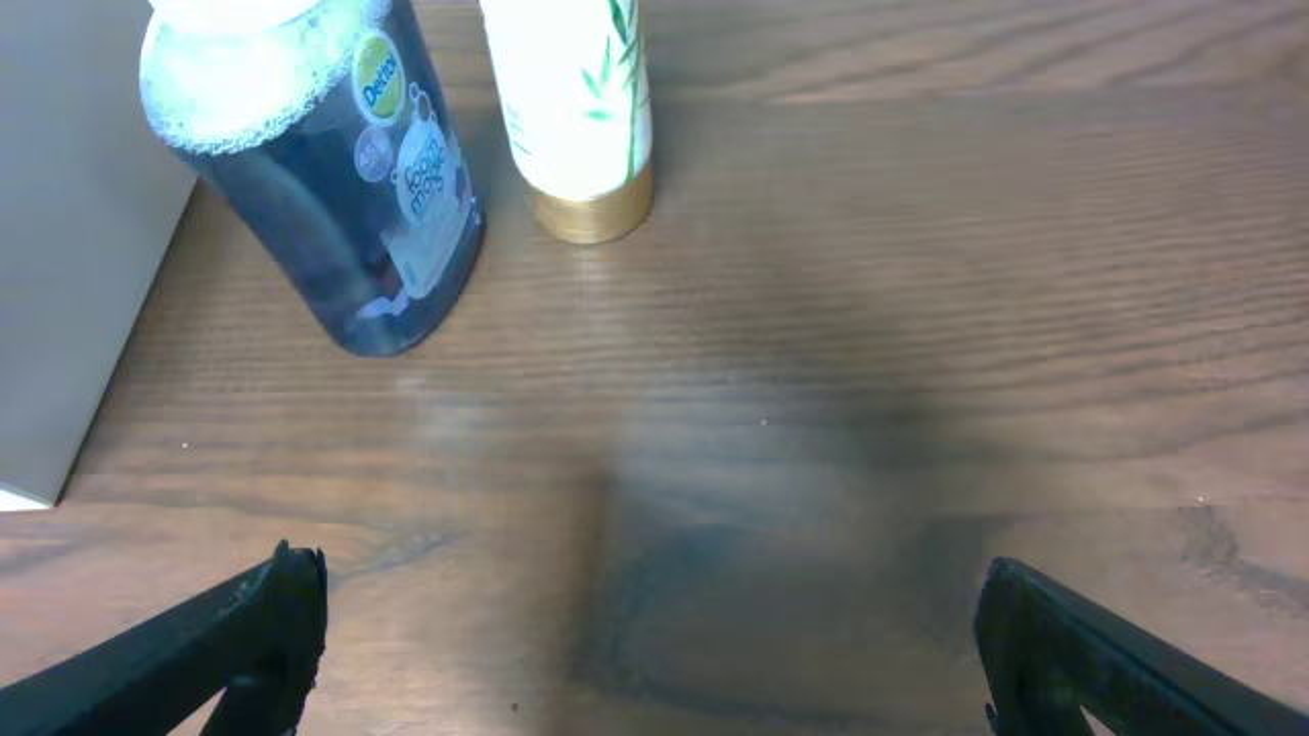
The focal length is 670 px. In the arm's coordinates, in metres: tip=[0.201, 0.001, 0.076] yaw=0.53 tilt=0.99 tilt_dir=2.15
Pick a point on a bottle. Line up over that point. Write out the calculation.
Bottle: pixel (565, 41)
Where the gripper would land: (671, 683)
Error right in the image ≈ -0.024 m
Error up in the image ≈ 0.147 m
Image right, in the arm's axes = (cos(yaw), sin(yaw)) = (cos(0.53), sin(0.53)) = (0.863, 0.506)
Image up, in the arm's axes = (-sin(yaw), cos(yaw)) = (-0.506, 0.863)
Move = error right × image right + error up × image up = -0.024 × (0.863, 0.506) + 0.147 × (-0.506, 0.863) = (-0.095, 0.115) m
Goal = tip + move = (0.201, 0.001) + (-0.095, 0.115) = (0.106, 0.116) m
Length of the move = √((-0.095)² + 0.115²) = 0.149 m
Lined up before the move (within 0.02 m)? 0.149 ≥ 0.02, so no
